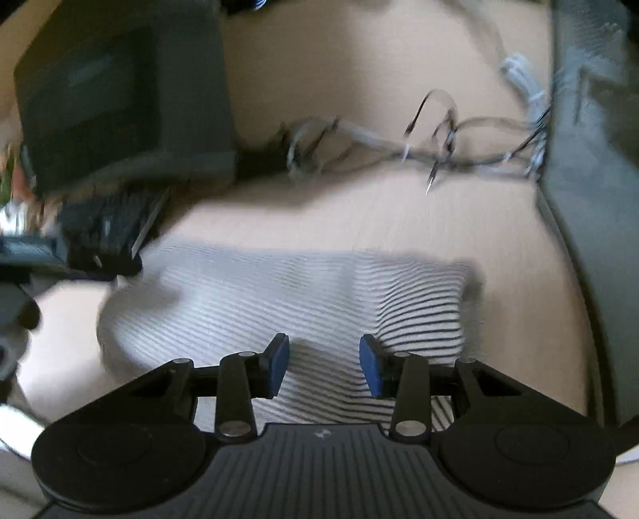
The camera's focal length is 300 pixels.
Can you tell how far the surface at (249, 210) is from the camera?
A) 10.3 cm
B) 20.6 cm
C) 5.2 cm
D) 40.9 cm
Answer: D)
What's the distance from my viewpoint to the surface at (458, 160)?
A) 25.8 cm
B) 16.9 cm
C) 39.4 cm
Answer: C)
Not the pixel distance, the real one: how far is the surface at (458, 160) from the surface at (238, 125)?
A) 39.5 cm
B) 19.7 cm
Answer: A)
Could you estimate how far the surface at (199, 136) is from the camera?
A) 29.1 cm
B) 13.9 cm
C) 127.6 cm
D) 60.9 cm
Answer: A)
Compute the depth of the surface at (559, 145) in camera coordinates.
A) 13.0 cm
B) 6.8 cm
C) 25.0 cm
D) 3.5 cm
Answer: C)
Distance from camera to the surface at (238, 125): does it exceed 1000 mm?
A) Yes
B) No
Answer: B)
